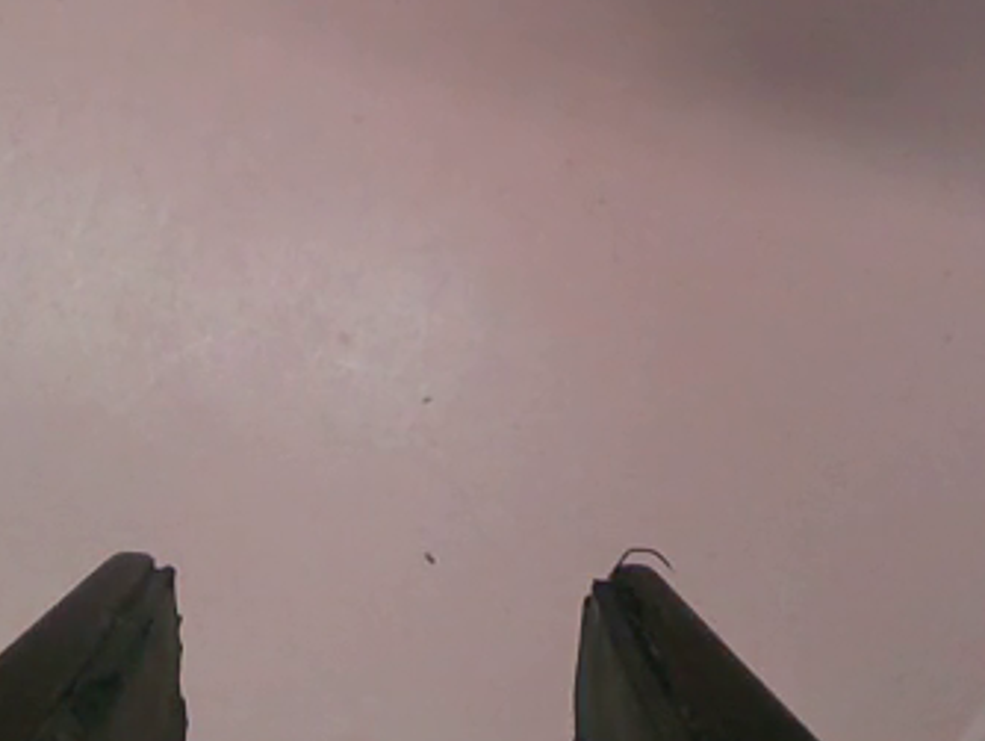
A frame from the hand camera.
Using the camera on the wrist, should the hand be nudged up or down to point right at the pink tray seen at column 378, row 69?
up
Looking down the gripper's axis, how far ahead of the tips is the pink tray? (Unit: mm)
64 mm
how much do we shift the wrist sideways to center the fingers on the pink tray
(Unit: mm)
2 mm left
